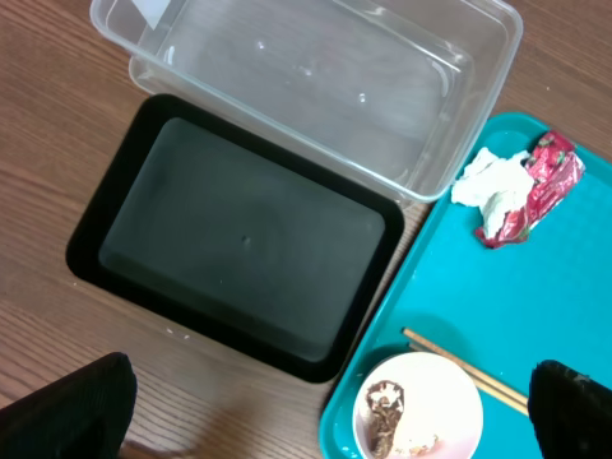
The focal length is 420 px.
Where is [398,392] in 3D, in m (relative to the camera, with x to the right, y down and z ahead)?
(0.089, 0.157, 0.393)

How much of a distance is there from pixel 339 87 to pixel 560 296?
32.2cm

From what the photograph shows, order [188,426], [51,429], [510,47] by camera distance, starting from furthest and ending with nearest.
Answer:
[188,426]
[510,47]
[51,429]

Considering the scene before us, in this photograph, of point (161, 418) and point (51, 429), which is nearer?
point (51, 429)

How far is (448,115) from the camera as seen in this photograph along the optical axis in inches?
16.83

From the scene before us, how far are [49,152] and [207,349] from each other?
9.81 inches

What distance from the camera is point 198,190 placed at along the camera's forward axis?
421mm

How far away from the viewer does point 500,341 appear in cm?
41.8

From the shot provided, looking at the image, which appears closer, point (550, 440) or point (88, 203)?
point (550, 440)

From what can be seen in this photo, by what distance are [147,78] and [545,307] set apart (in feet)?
1.55

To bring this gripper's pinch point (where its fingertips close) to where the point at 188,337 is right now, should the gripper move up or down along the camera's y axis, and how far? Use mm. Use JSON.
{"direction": "down", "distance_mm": 72}

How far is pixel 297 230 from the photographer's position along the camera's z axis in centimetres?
42.1

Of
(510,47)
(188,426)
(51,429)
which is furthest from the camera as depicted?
(188,426)

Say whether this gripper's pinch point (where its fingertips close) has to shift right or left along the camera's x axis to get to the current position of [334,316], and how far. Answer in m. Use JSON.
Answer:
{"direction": "right", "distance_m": 0.024}

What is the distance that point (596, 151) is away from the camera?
434 mm

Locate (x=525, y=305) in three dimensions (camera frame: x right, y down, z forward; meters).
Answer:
(0.232, 0.080, 0.421)

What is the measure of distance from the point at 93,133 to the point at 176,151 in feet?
0.28

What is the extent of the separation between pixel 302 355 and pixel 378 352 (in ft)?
0.25

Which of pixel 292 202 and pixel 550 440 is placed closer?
pixel 550 440

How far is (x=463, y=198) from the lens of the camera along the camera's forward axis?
0.41 metres

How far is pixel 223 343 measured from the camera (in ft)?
1.35

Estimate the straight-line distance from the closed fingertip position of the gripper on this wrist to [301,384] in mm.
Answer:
339

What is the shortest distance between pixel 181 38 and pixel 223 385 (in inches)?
13.80

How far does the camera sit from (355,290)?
418mm

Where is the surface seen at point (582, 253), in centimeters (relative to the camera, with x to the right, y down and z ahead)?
(29.8, 2.6, 42.5)

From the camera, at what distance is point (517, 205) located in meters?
0.40

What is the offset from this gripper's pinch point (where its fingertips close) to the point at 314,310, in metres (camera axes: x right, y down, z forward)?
(0.003, 0.047, 0.321)
